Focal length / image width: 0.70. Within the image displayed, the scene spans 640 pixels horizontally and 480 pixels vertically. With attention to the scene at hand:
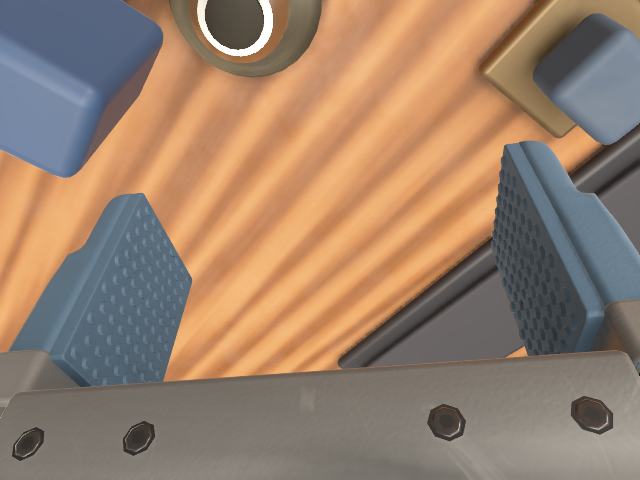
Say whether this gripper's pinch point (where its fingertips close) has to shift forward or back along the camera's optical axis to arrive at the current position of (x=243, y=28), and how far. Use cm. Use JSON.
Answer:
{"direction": "forward", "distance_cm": 13.1}

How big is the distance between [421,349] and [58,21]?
438 millimetres

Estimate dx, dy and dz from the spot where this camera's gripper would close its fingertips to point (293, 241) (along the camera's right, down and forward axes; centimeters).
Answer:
(-2.7, 0.7, 30.5)

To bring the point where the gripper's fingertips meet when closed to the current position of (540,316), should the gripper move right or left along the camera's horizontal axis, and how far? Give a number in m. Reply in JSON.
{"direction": "right", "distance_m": 0.046}

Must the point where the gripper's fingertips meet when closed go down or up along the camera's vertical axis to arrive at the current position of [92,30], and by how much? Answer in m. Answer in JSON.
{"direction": "up", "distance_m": 0.085}

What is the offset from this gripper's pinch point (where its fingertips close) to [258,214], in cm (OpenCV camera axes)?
(-5.8, -1.8, 28.5)

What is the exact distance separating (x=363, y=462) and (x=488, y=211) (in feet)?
1.26

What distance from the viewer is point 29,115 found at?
174mm

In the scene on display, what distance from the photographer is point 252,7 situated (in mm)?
256

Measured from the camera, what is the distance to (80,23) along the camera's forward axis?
19.3 centimetres

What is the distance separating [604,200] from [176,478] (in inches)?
15.78

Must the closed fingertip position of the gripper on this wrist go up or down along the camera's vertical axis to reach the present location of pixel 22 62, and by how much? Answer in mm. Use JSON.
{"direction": "up", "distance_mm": 58}

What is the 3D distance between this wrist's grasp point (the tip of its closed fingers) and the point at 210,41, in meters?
0.20

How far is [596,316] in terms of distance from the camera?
7.5 centimetres

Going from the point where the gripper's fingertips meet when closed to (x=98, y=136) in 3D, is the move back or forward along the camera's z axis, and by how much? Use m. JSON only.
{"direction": "forward", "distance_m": 0.066}

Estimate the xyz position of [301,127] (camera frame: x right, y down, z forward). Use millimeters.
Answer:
(-15, -89, 359)

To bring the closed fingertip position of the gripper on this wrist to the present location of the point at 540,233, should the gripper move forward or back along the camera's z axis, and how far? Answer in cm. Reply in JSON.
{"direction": "back", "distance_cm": 3.9}

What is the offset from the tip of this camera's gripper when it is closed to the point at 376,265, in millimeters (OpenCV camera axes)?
(55, 31, 324)

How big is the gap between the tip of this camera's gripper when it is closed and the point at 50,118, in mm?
121

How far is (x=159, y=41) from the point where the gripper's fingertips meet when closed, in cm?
16.3
